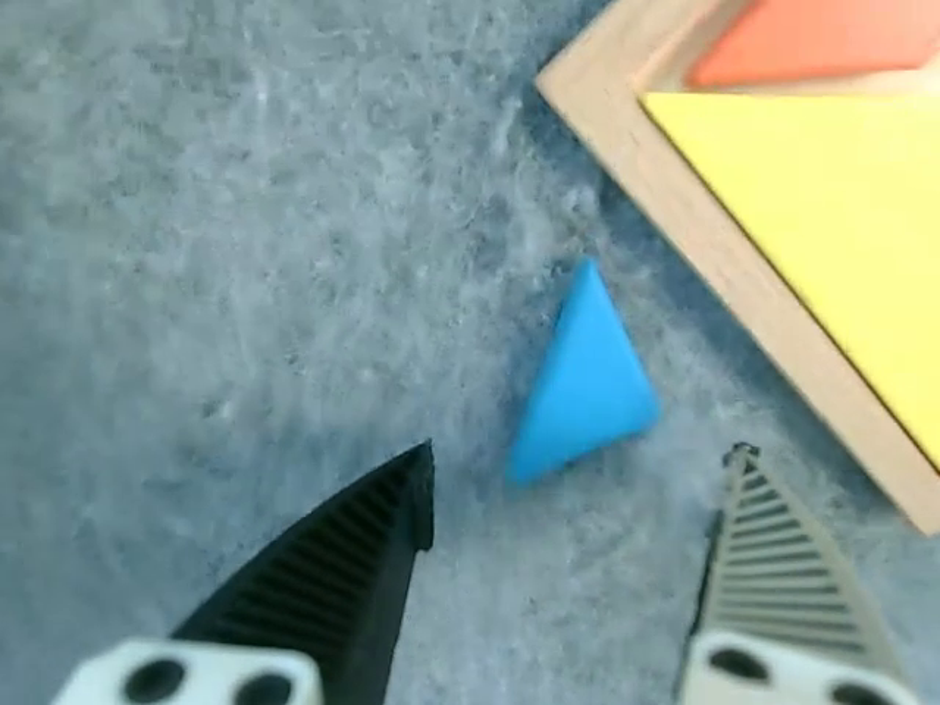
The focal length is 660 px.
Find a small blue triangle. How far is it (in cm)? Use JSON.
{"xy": [585, 382], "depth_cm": 13.0}
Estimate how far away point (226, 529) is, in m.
0.152
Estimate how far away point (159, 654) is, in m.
0.075
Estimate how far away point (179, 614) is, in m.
0.163
